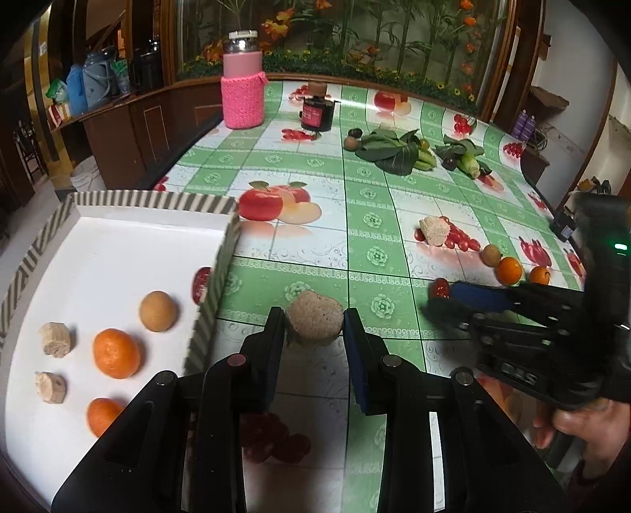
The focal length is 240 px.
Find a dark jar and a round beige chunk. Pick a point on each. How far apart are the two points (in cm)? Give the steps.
Dark jar: at (318, 111), depth ≈ 36.9 cm
Round beige chunk: at (314, 324), depth ≈ 11.0 cm
Offset in the image plane ≈ 28.7 cm
Depth offset = 36.9 - 11.0 = 25.9 cm
Distance = √(offset in the image plane² + depth offset²) = √(28.7² + 25.9²) = 38.7 cm
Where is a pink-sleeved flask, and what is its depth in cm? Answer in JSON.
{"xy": [241, 85], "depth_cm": 31.7}
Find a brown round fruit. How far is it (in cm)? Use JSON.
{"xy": [158, 311], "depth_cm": 13.1}
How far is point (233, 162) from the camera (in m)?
0.307
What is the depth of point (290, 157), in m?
0.323
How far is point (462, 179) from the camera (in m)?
0.361
